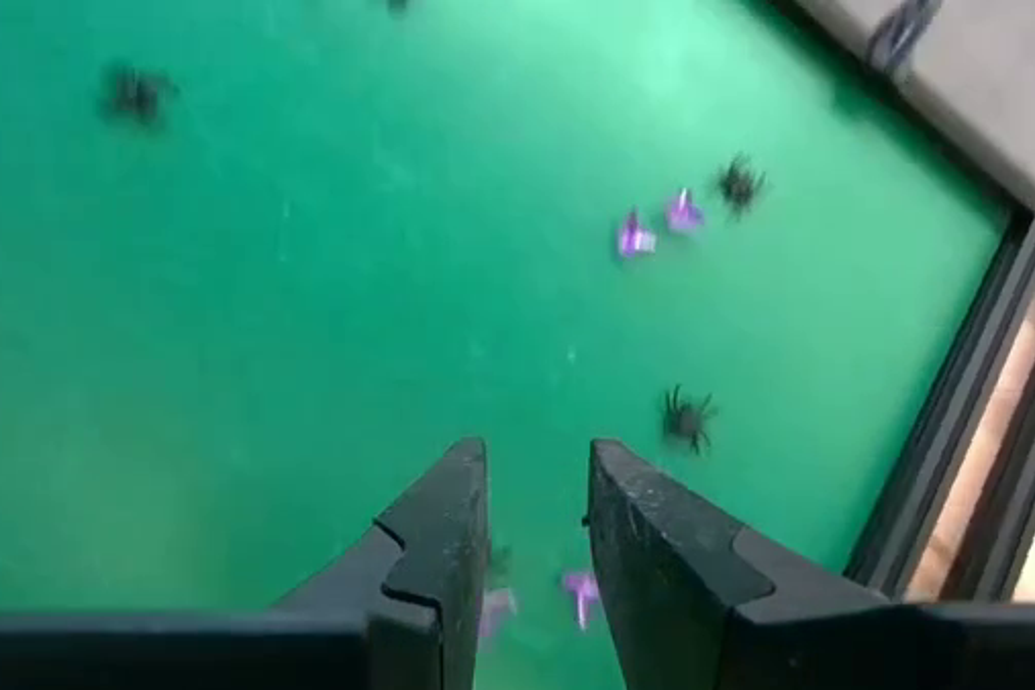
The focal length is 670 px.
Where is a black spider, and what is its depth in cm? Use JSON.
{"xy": [139, 88], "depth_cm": 29.7}
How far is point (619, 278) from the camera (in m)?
0.34
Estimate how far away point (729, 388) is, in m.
0.34
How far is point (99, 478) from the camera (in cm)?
25.4
